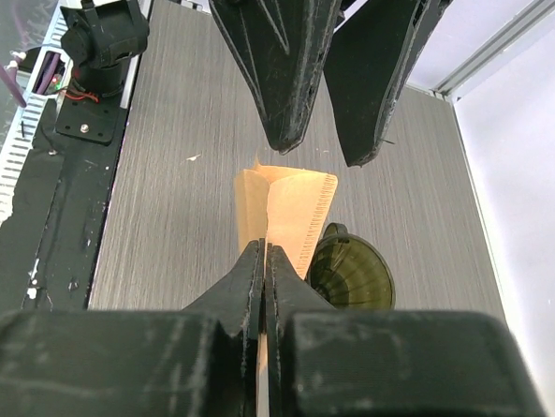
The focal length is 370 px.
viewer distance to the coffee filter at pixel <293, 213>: 15 centimetres.
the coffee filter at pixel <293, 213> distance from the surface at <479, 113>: 86 centimetres.
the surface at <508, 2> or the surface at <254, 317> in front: The surface at <254, 317>.
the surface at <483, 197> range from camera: 79 centimetres.
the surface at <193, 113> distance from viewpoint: 57 centimetres.
